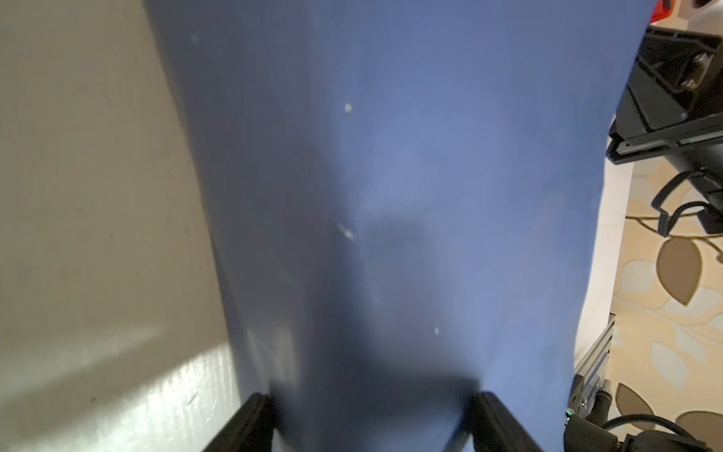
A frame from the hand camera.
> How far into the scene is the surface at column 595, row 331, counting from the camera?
about 513 millimeters
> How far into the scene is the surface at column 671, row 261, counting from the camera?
about 530 millimeters
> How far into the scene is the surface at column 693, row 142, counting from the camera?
about 215 millimeters
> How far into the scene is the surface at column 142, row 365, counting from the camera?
about 100 millimeters
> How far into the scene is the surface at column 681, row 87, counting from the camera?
about 210 millimeters
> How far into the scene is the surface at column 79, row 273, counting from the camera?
about 88 millimeters
